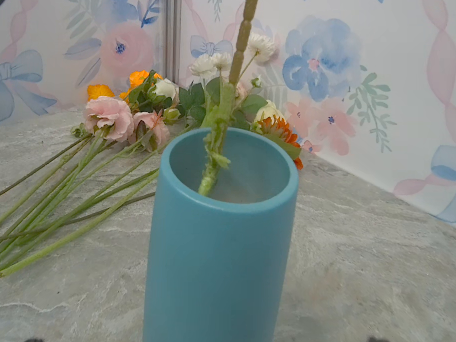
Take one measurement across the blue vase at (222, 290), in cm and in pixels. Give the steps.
True size ~ 7.5 cm
Edge pixels: (146, 281), (280, 298)
Apparent size = sqrt((280 - 146)**2 + (298 - 281)**2) = 135 px
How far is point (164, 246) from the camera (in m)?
0.17
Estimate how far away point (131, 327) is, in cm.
32.9
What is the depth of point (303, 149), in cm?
66.1
